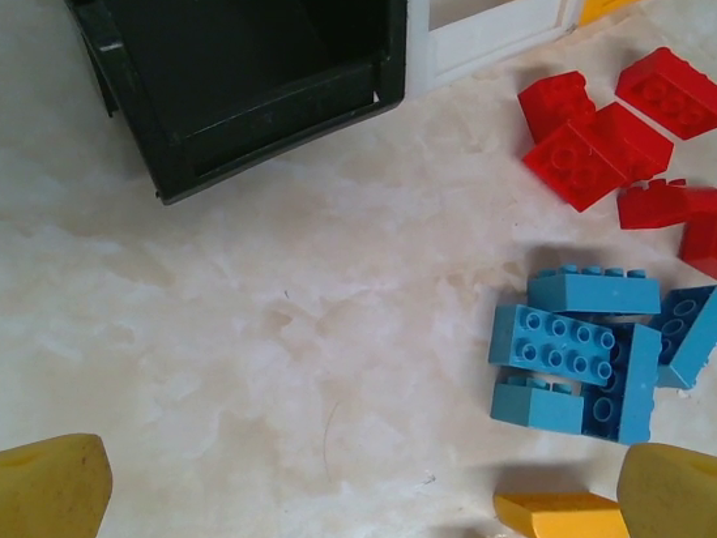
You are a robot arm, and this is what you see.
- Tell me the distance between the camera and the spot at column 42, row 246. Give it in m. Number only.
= 0.213
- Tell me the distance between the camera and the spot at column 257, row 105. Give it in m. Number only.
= 0.196
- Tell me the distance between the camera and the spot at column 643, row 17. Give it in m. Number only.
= 0.349
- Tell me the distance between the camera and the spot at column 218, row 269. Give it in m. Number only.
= 0.235
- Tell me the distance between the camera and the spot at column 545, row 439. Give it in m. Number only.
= 0.278
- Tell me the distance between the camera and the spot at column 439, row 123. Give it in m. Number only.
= 0.284
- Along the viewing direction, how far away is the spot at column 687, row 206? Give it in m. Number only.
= 0.283
